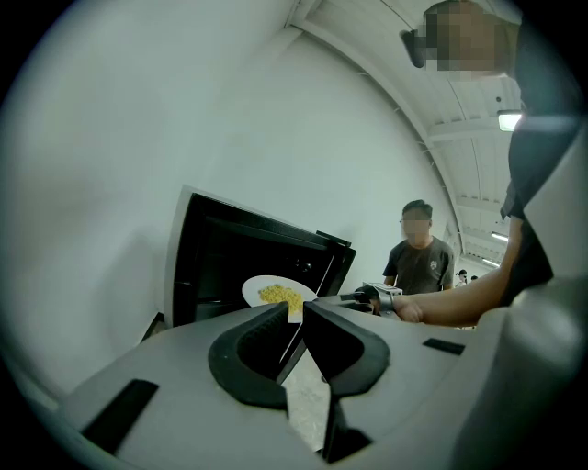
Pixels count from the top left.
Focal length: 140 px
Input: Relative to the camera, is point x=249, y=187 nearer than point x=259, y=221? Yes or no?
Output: no
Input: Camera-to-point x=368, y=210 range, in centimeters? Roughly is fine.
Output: 119 cm
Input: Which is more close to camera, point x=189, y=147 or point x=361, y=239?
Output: point x=189, y=147
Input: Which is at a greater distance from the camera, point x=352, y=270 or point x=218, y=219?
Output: point x=352, y=270
